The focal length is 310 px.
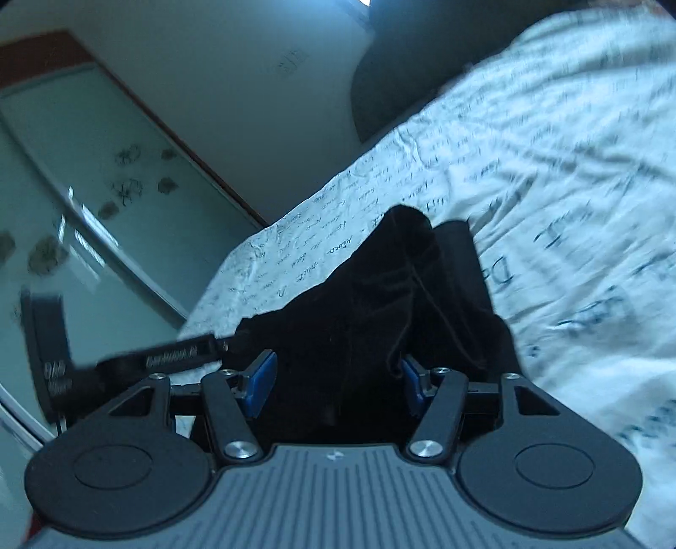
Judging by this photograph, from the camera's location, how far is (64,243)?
90.6 cm

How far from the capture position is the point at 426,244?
183 millimetres

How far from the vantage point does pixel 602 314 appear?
95 mm

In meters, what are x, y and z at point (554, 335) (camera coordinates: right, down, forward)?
(0.096, 0.024, 0.112)

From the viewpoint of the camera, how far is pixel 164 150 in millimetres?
1535

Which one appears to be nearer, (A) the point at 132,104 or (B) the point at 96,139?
(B) the point at 96,139

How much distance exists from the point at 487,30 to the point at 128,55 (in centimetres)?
200.8

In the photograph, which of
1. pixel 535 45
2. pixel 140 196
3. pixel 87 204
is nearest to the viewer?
pixel 535 45

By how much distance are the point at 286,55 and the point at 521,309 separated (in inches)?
61.88

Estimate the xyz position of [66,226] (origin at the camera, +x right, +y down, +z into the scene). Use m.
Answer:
(-1.108, -0.225, 0.935)

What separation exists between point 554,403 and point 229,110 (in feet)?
5.895

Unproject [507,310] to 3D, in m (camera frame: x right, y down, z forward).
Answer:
(0.087, 0.015, 0.142)

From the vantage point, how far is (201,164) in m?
1.683

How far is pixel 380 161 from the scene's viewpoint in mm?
554

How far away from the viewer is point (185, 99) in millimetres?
1450

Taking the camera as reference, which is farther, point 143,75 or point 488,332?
point 143,75

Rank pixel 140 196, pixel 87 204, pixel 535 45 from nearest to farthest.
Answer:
pixel 535 45 → pixel 87 204 → pixel 140 196

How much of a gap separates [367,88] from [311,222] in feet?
3.248

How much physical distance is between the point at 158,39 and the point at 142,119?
1.717ft

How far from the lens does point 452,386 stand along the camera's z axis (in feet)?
0.273

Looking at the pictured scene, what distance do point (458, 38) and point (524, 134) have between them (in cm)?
116.5

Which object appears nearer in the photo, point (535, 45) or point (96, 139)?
point (535, 45)

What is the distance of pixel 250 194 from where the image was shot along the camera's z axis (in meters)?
1.743
